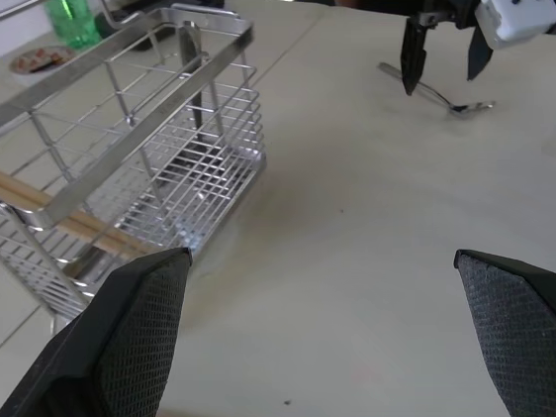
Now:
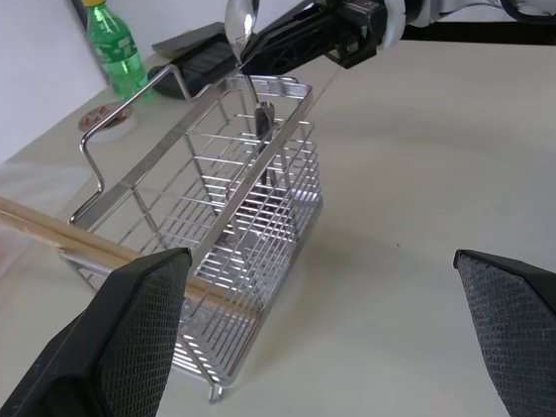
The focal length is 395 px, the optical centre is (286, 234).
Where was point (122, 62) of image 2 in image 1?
[62, 0]
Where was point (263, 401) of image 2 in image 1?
[178, 366]
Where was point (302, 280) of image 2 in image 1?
[236, 241]
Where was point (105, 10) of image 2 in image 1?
out of view
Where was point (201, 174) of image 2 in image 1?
[127, 114]
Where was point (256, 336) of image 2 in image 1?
hidden
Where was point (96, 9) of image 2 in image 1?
out of view
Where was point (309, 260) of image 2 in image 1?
[246, 220]
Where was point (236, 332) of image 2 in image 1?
hidden
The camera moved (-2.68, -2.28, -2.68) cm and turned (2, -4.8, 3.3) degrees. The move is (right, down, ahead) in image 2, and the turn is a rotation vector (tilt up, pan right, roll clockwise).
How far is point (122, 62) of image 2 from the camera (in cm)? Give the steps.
In image 1: (62, 0)
Lens distortion: small
Without the rotation = (62, 0) rotated by (-2, 4.8, -3.3) degrees = (96, 39)
Disparity in x = 96 - 122 = -26 px
Pixels from centre = 96 - 286 = -190 px
Depth = (focal length * move right - pixels from centre * move ahead) / disparity = (395 * (-2.68) - (-190) * (-2.68)) / (-26) = (-1058.6 - 509.2) / (-26) = -1567.8 / (-26) = 60.3 cm
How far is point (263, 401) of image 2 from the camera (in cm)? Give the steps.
In image 1: (178, 366)
Lens distortion: small
Without the rotation = (178, 366) rotated by (-2, 4.8, -3.3) degrees = (220, 384)
Disparity in x = 220 - 263 = -43 px
Pixels from centre = 220 - 286 = -66 px
Depth = (focal length * move right - pixels from centre * move ahead) / disparity = (395 * (-2.68) - (-66) * (-2.68)) / (-43) = (-1058.6 - 176.88) / (-43) = -1235.48 / (-43) = 28.7 cm
